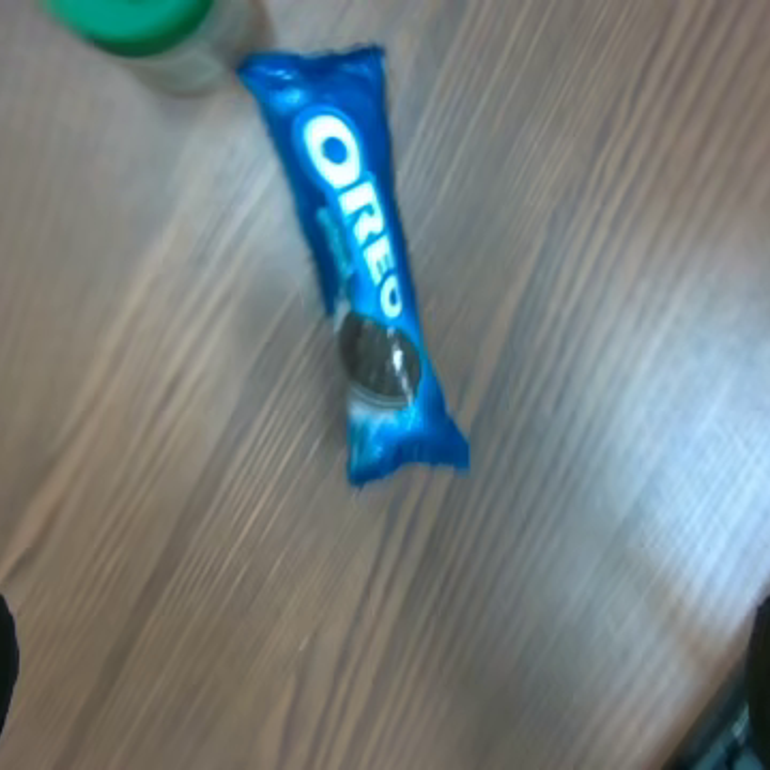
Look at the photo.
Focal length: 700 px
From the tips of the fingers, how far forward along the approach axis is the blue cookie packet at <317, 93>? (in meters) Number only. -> 0.233
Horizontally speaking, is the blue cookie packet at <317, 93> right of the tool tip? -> no
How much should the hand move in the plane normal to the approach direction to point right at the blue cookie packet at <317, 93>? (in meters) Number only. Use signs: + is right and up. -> -0.021, 0.055
